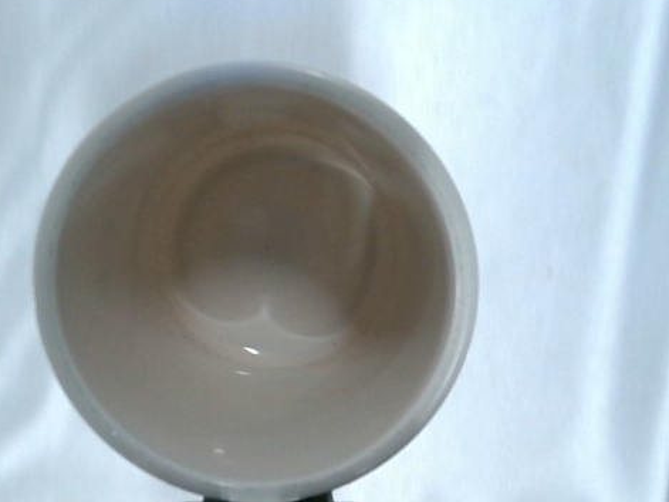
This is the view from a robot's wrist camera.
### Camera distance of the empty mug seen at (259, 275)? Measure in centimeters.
19.7 cm

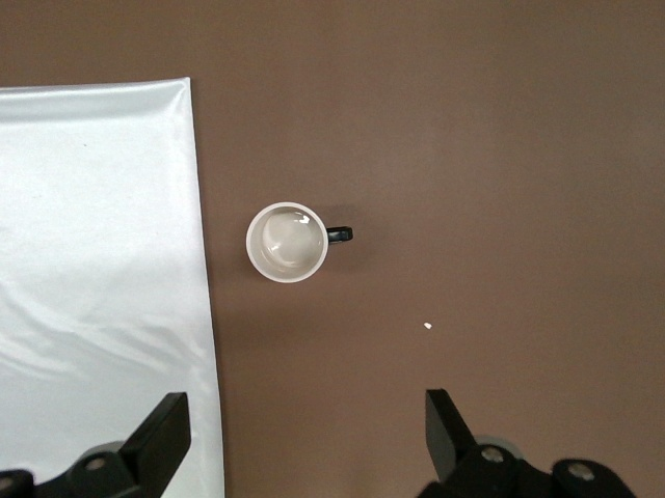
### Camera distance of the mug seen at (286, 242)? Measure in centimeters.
54.4 cm

